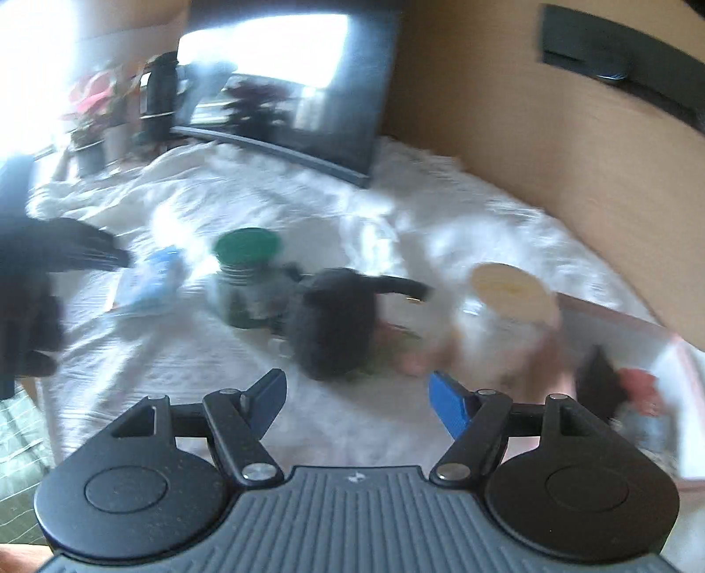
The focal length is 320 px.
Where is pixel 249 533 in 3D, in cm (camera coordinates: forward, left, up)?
(4.0, 1.6, -3.7)

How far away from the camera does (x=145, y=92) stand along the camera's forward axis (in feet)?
2.312

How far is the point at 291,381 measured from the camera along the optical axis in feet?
0.861

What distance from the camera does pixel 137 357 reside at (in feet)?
0.838

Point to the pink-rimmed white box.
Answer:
(678, 353)

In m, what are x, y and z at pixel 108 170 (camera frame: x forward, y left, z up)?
(0.672, 0.683, 0.344)

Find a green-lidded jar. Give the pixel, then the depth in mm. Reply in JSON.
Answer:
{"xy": [247, 278], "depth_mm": 264}

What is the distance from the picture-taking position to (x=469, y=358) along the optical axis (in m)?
0.238

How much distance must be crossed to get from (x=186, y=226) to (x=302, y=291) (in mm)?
284

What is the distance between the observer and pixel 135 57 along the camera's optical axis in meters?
0.960

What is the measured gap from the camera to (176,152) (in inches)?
29.32

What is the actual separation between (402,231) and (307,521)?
0.390 metres

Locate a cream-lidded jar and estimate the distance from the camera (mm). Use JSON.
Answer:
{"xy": [511, 309], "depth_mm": 209}

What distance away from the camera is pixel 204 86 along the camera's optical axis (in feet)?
1.949

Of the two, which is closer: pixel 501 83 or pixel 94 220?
pixel 501 83

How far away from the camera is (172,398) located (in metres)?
0.232

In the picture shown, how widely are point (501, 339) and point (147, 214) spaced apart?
21.43 inches

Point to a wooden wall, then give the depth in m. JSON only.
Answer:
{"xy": [551, 154], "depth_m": 0.333}

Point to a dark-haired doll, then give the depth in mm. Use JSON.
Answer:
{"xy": [335, 318], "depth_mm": 230}

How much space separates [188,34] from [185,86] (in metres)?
0.156

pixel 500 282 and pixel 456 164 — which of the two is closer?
pixel 500 282

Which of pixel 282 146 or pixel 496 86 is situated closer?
pixel 496 86

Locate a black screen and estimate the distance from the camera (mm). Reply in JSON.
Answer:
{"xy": [309, 88], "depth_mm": 404}
